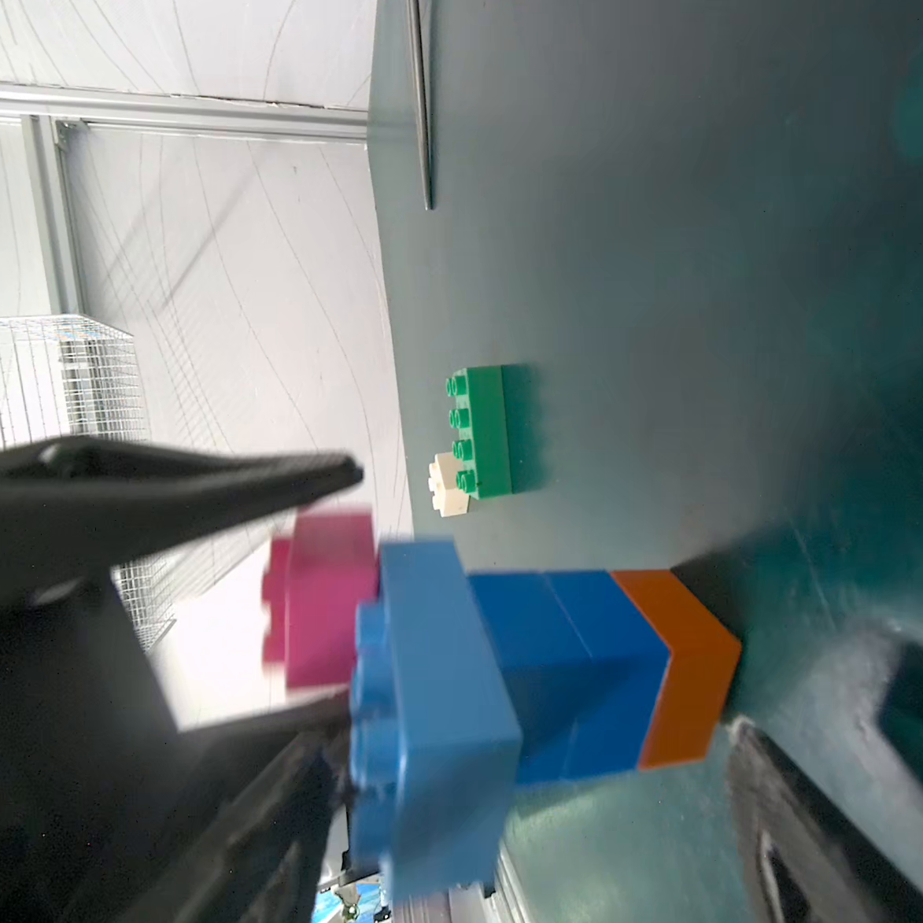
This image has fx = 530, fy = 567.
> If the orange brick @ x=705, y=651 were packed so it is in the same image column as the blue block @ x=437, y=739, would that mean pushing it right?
No
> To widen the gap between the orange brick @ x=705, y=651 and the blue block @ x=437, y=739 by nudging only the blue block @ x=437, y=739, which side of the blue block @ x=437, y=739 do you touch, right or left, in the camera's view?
Right
